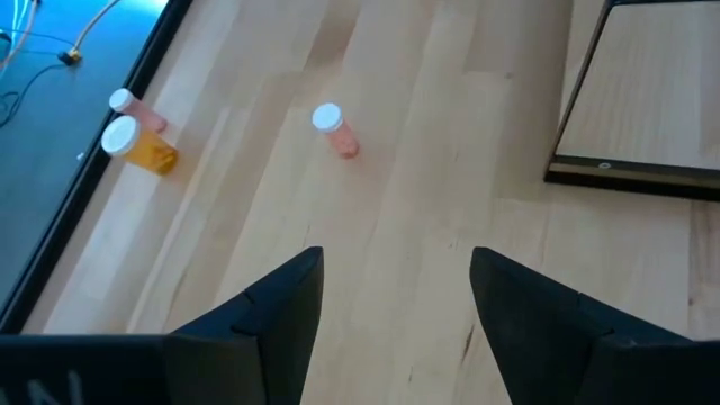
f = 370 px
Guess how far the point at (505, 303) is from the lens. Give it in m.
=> roughly 0.085 meters
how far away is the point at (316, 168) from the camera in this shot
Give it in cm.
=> roughly 37.9 centimeters
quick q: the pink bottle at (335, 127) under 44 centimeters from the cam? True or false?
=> true
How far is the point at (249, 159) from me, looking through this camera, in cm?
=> roughly 40.9 centimeters
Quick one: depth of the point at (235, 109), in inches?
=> roughly 17.5 inches
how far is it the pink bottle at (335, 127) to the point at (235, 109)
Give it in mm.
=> roughly 186 millimeters
